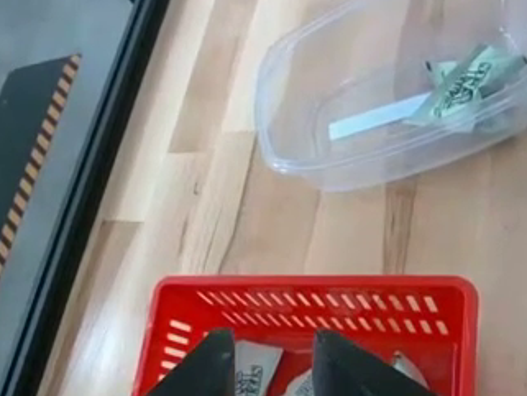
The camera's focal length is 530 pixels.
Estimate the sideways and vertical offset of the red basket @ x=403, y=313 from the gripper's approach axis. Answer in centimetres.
6.5 centimetres right, 4.3 centimetres down
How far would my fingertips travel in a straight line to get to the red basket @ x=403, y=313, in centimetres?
approx. 13.4 centimetres
